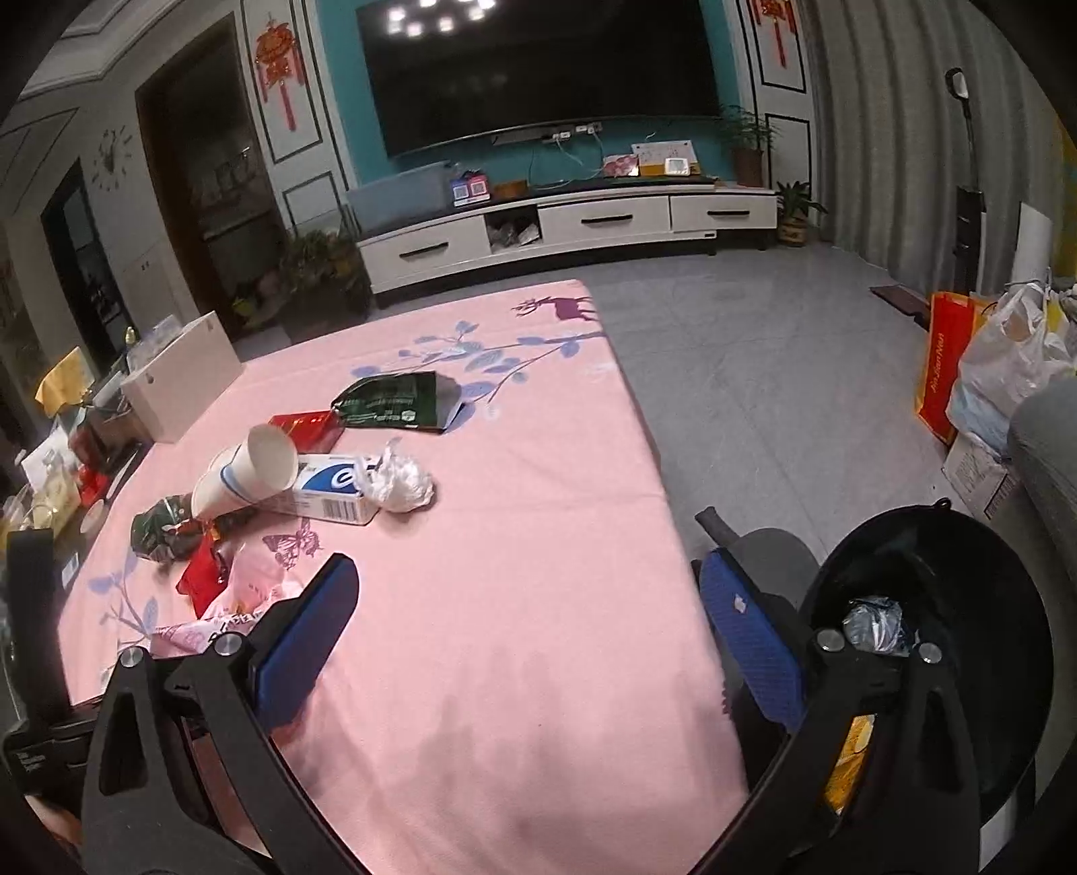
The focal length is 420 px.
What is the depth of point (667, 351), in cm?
113.6
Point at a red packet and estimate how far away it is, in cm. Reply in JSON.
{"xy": [310, 428], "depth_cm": 32.9}
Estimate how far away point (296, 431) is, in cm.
33.0
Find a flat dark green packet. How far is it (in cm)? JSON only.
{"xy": [398, 401], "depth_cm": 33.2}
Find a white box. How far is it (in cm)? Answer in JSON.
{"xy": [182, 384], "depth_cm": 43.4}
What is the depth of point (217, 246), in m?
2.176
